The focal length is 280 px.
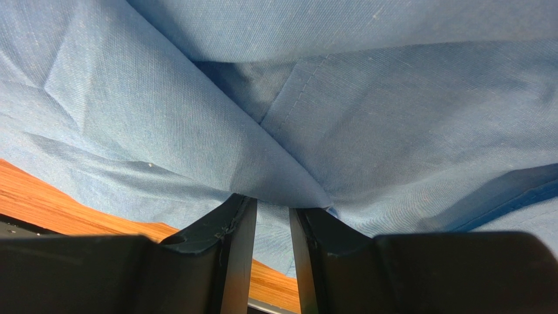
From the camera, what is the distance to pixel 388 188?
12.7 centimetres

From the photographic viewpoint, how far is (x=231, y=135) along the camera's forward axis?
0.394 ft

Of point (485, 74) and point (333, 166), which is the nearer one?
point (485, 74)

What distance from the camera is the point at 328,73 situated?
0.345 feet

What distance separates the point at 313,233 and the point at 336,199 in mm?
60

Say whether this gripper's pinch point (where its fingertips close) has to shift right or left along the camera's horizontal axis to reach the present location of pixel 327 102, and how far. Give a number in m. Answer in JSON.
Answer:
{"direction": "right", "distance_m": 0.021}

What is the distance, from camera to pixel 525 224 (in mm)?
120

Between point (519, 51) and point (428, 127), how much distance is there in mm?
34

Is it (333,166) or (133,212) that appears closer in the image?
(333,166)

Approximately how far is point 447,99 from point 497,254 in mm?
82

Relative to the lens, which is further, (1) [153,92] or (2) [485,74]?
(1) [153,92]

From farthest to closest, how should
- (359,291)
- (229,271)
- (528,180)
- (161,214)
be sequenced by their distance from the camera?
(161,214), (528,180), (229,271), (359,291)

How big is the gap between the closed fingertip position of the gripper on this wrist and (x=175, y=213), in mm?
67

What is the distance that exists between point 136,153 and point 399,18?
125mm

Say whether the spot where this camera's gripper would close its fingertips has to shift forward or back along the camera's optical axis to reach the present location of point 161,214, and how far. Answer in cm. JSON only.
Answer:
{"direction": "forward", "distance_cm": 2.6}

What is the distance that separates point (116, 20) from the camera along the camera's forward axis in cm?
10.1

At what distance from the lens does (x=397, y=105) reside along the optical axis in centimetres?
10.5

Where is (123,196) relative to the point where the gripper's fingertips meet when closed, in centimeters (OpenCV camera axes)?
(-9.4, 0.8, 2.3)

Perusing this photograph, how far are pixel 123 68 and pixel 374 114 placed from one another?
0.100 meters

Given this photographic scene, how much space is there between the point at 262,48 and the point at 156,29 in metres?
0.041

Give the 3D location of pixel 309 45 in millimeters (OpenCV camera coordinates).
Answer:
(12, -39, 100)

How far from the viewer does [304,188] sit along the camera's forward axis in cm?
13.0

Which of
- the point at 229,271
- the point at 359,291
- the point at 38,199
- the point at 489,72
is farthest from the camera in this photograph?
the point at 38,199

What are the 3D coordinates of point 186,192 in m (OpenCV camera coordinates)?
(-0.049, 0.020, 0.154)

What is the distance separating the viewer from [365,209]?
0.460 ft

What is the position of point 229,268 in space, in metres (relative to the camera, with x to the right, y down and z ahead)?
(-0.011, 0.027, 0.068)

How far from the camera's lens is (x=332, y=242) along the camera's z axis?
0.235 feet
